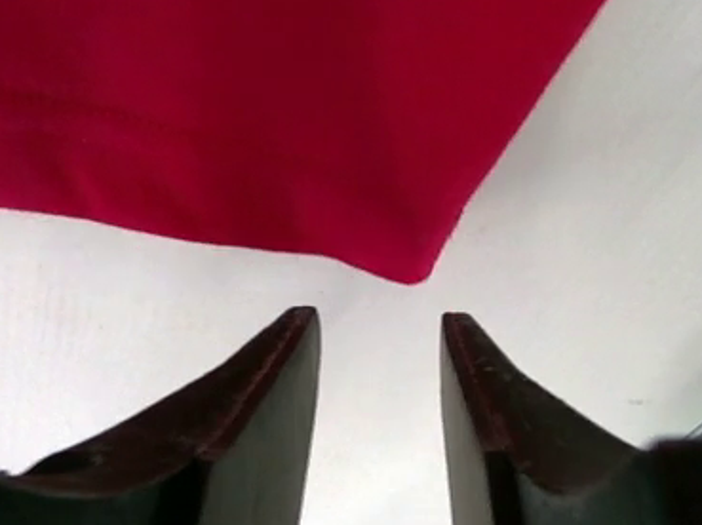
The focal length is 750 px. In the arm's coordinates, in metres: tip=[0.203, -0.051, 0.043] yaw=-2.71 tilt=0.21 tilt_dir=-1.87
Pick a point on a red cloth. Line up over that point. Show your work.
Red cloth: at (234, 10)
Spot straight below the gripper: (369, 253)
Error right in the picture ≈ -0.021 m
Error up in the picture ≈ 0.057 m
Picture right, in the arm's axes = (cos(yaw), sin(yaw)) = (cos(-2.71), sin(-2.71)) = (-0.908, -0.418)
Picture up, in the arm's axes = (-sin(yaw), cos(yaw)) = (0.418, -0.908)
Move = error right * picture right + error up * picture up = -0.021 * (-0.908, -0.418) + 0.057 * (0.418, -0.908) = (0.043, -0.043) m
Goal = tip + move = (0.203, -0.051) + (0.043, -0.043) = (0.246, -0.094) m
Length of the move = sqrt(0.043^2 + (-0.043)^2) = 0.061 m
Lined up before the move (within 0.02 m)? 0.061 >= 0.02, so no
